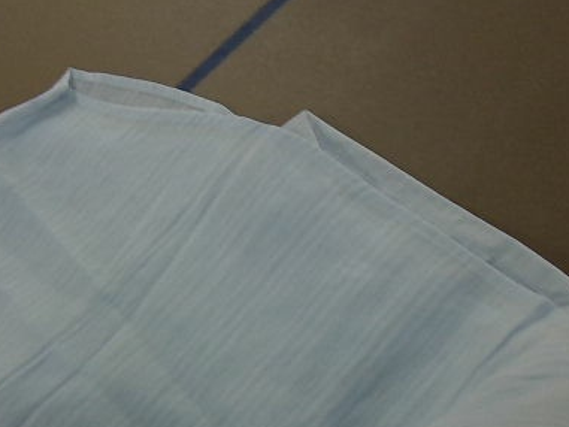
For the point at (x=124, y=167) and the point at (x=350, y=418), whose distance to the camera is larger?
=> point at (x=124, y=167)
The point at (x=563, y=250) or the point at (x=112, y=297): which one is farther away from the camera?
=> point at (x=112, y=297)
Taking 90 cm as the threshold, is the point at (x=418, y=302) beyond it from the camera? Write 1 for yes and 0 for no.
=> 0
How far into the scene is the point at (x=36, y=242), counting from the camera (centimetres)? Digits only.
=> 41.8
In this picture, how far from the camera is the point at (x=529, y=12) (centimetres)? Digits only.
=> 39.2
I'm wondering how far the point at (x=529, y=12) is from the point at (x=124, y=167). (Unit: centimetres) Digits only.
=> 24.9
